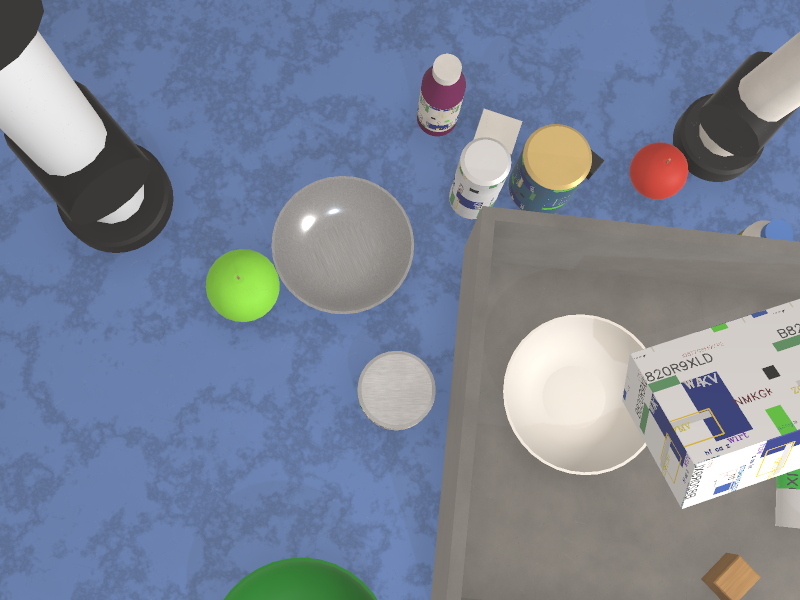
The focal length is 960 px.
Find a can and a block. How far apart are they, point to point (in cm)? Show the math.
Can: at (550, 169), depth ~ 102.0 cm
Block: at (730, 577), depth ~ 101.3 cm
Offset in the image plane ~ 46.9 cm
Depth offset = 102.0 - 101.3 = 0.7 cm
Straight-line distance = sqrt(offset in the image plane**2 + depth offset**2) = sqrt(46.9**2 + 0.7**2) = 46.9 cm
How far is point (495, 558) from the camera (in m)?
1.05
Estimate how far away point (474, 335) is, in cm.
92.2
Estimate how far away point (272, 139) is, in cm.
112.9
